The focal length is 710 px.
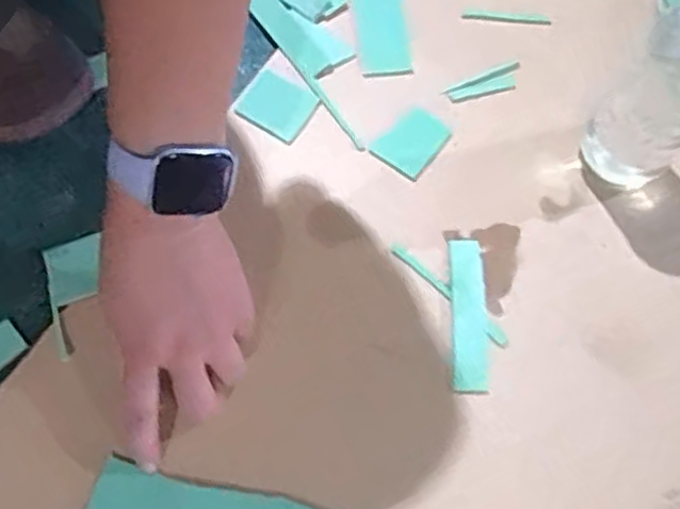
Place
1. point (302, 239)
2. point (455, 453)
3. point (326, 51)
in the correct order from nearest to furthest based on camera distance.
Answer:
point (455, 453) < point (302, 239) < point (326, 51)

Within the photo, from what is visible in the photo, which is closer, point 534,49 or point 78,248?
point 78,248

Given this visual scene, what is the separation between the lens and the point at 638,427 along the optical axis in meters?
0.436

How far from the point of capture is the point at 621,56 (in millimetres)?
524

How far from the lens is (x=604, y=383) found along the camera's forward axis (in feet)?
1.469

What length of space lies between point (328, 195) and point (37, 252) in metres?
0.194

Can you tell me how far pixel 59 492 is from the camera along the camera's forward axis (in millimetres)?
410

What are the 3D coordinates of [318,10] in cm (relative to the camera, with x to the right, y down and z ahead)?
(-1.6, -18.2, 52.9)

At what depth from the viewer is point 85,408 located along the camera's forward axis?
428 mm

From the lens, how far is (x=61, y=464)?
417 mm

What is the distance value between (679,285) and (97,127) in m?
0.403

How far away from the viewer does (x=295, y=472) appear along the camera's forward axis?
0.417m

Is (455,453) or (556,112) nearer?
(455,453)

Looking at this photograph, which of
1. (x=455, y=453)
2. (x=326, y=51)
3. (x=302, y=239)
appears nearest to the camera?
(x=455, y=453)

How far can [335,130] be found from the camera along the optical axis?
0.502 m

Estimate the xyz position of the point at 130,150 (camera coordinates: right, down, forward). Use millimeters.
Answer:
(-99, -49, 336)

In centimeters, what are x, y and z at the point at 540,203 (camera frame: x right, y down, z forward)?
(13.8, -3.5, 48.7)

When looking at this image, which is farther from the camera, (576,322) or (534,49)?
(534,49)

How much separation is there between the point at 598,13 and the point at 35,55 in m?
0.409

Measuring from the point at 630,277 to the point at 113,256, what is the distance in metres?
0.328

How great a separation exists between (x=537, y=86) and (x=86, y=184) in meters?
0.324

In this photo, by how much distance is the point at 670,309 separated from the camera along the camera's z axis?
46.3 cm

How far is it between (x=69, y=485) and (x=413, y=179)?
11.34 inches
